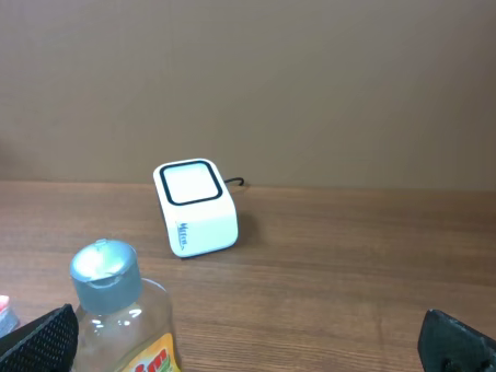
Of the gripper's right or left sides in the wrist camera view, which one has the bottle near (126, 360)?
A: left
B: right
Answer: A
Which way should the wrist camera pan, left or right, to bring the bottle near (126, 360) to the middle of the image?
A: left
B: right
Answer: A
